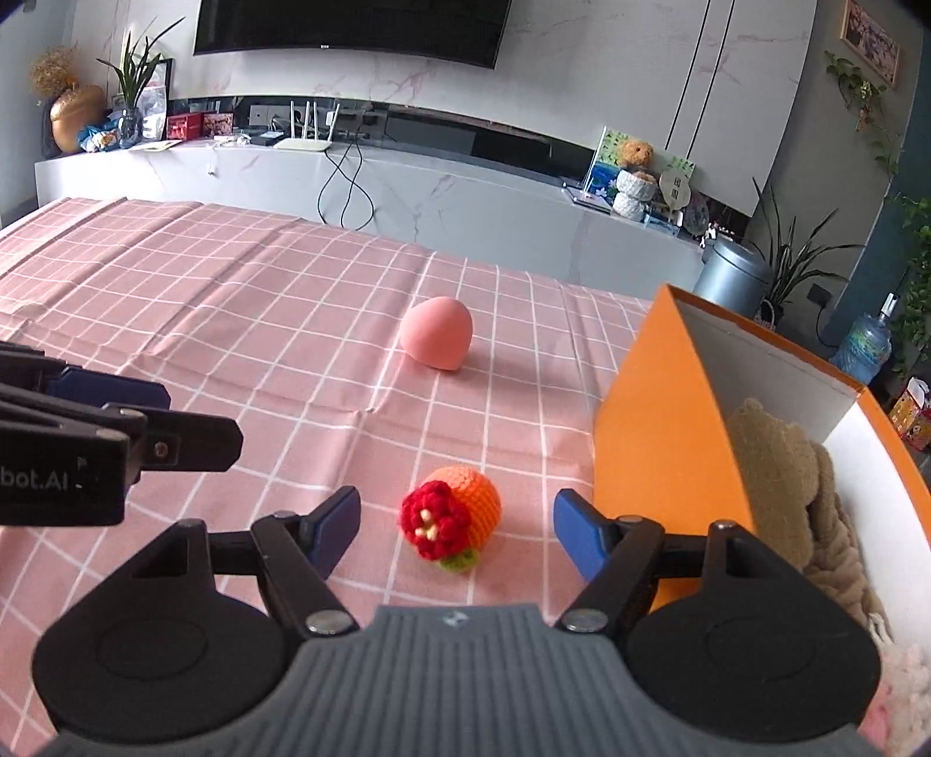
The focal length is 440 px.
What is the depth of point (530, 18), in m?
1.10
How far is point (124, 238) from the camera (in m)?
0.41
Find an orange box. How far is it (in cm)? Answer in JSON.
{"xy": [674, 471], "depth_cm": 16.8}
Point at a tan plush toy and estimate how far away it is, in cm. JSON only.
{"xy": [635, 154], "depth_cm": 127.7}
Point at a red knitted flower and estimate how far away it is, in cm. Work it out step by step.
Location: (434, 519)
Edge pixels: (411, 492), (460, 551)
Apparent size = √((460 − 411)² + (551 − 492)²) = 77 px
Actual size ≈ 3.5 cm
Depth = focal length × actual size / apparent size = 440 × 3.5 / 77 = 20.0 cm
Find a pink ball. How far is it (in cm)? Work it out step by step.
Location: (434, 335)
Edge pixels: (426, 365), (446, 296)
Apparent size = √((446 − 426)² + (365 − 296)²) = 72 px
Actual size ≈ 5.1 cm
Depth = focal length × actual size / apparent size = 440 × 5.1 / 72 = 31.2 cm
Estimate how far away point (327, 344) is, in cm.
32.6
